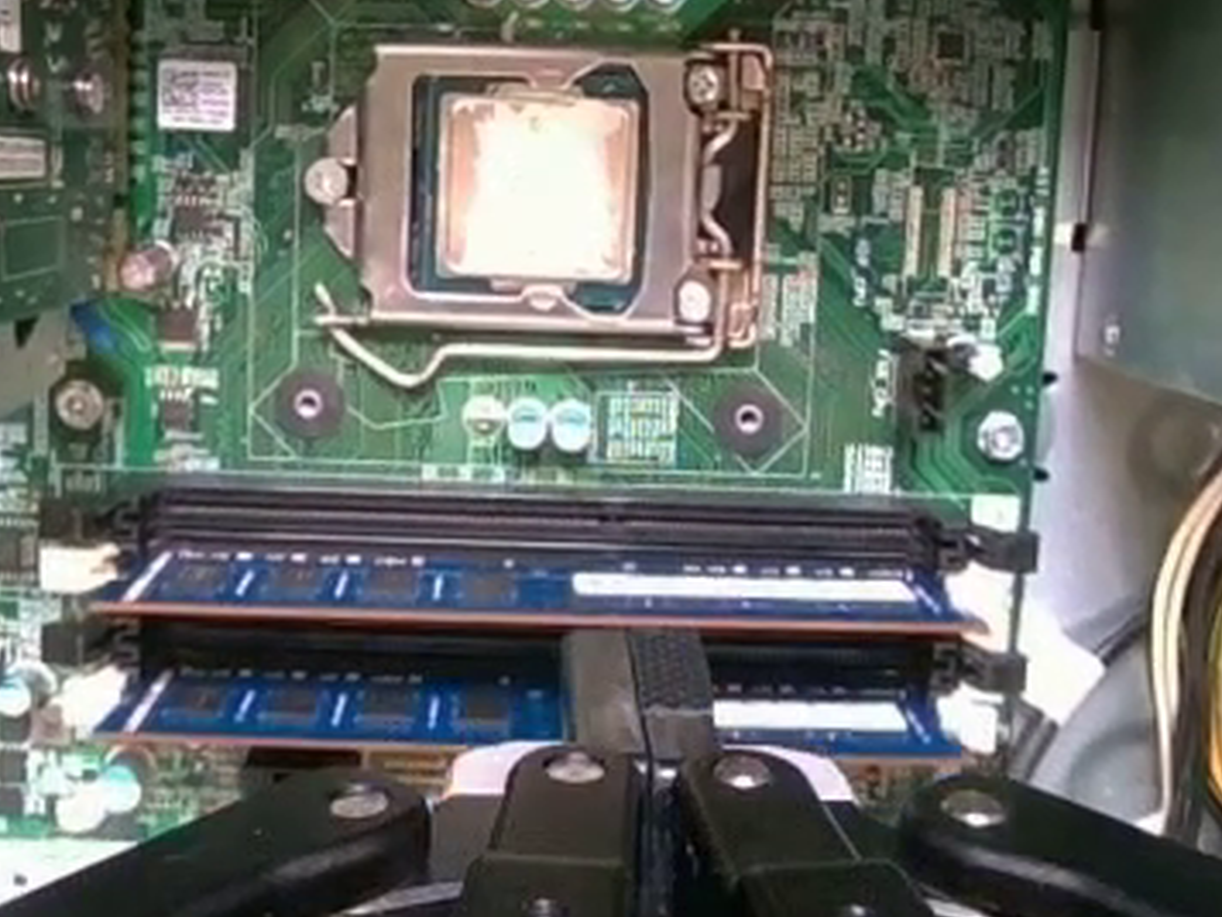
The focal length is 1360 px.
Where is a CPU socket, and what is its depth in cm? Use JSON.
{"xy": [533, 194], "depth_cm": 22.4}
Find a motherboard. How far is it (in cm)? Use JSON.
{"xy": [334, 5], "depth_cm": 22.4}
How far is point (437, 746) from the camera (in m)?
0.210
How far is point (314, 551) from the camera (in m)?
0.227
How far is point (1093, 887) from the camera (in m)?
0.100
